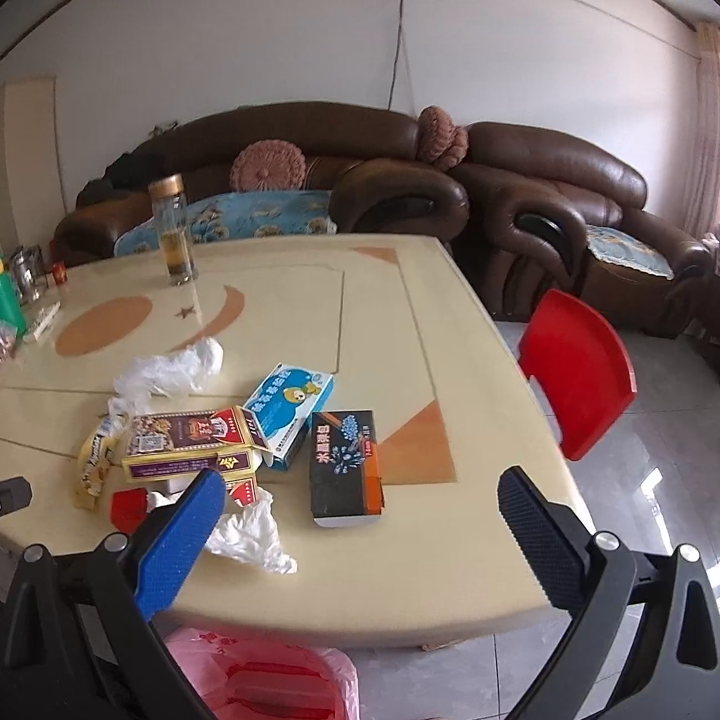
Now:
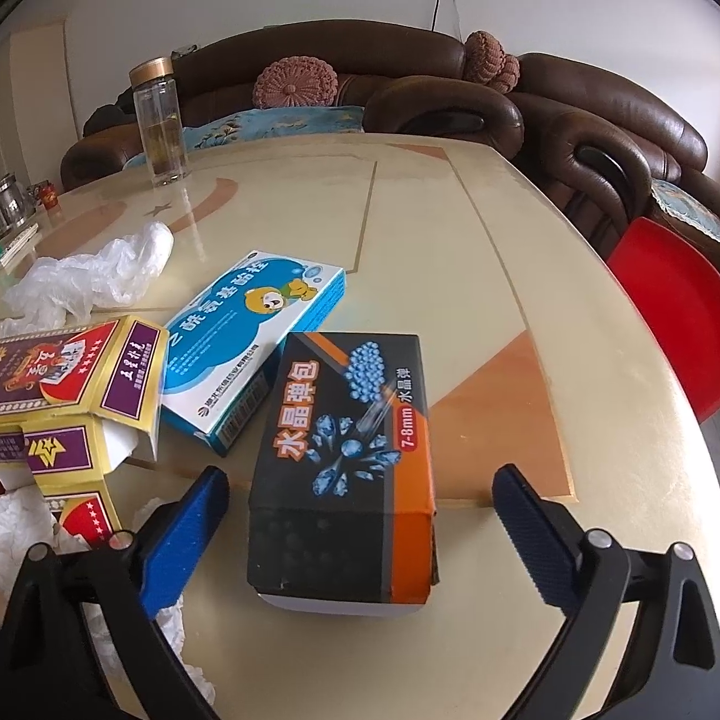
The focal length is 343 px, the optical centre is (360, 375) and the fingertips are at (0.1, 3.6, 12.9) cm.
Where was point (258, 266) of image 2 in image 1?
[285, 374]
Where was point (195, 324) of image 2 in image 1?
[260, 408]
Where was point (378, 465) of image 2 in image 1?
[358, 462]
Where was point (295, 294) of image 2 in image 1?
[310, 391]
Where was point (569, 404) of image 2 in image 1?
[457, 437]
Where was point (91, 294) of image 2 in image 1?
[186, 388]
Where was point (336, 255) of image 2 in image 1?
[325, 360]
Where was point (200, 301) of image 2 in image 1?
[258, 395]
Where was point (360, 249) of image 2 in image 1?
[339, 352]
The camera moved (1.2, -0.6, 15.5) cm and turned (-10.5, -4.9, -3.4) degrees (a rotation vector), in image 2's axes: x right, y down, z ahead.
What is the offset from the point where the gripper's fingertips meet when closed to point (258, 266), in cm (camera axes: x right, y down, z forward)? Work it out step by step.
Match in image 1: (285, 374)
Lens distortion: too large to triangulate
Estimated depth ≈ 17.1 cm
Right of the camera ≈ -5.5 cm
Down from the camera ≈ -5.8 cm
Offset = (right, down, depth) − fingertips = (-5.5, -5.8, 17.1) − (0.1, 3.6, 12.9) = (-5.6, -9.4, 4.2) cm
Between the fingers? no
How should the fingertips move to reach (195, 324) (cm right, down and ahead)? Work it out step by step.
Match in image 1: (260, 408)
Lens distortion: too large to triangulate
Estimated depth ≈ 13.9 cm
Right of the camera ≈ -7.4 cm
Down from the camera ≈ -2.3 cm
Offset = (right, down, depth) − fingertips = (-7.4, -2.3, 13.9) − (0.1, 3.6, 12.9) = (-7.5, -5.9, 1.0) cm
Between the fingers? no
